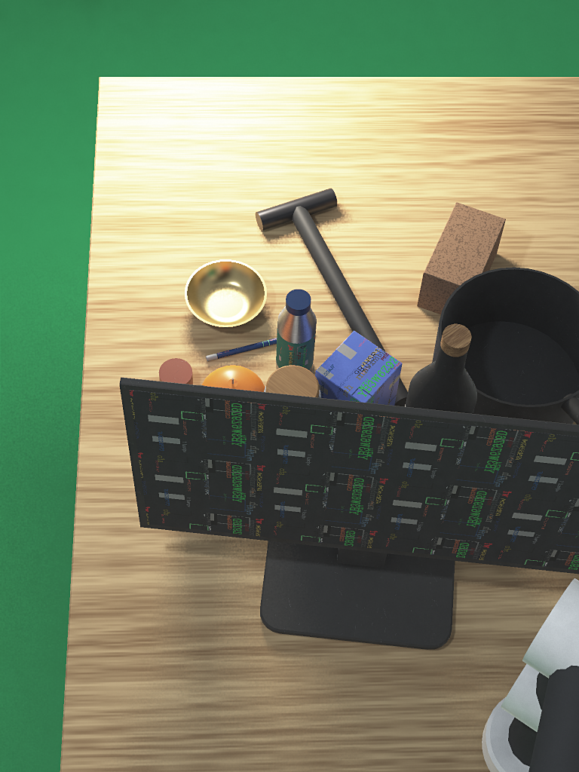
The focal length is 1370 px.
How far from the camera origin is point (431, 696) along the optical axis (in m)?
1.530

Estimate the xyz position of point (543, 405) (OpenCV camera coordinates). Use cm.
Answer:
(29.6, 2.3, 159.4)

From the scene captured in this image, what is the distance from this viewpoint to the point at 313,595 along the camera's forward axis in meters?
1.577

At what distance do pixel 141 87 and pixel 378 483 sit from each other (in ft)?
2.791

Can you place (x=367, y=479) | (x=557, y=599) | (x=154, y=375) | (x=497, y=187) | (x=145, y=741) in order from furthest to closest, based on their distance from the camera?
(x=497, y=187), (x=154, y=375), (x=557, y=599), (x=145, y=741), (x=367, y=479)

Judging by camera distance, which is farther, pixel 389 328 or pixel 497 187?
pixel 497 187

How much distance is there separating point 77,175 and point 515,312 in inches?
61.62

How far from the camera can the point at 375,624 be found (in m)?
1.561

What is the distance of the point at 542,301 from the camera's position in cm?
173.3

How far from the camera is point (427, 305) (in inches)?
70.45

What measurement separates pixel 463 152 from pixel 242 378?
1.737 feet

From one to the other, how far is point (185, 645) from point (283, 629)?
0.366ft

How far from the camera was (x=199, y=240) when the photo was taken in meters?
1.845

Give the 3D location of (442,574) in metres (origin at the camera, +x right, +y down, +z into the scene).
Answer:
(0.178, 0.219, 1.595)

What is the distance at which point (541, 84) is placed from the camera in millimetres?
2012

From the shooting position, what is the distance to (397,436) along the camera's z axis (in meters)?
1.309

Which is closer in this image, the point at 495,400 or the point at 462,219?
the point at 495,400
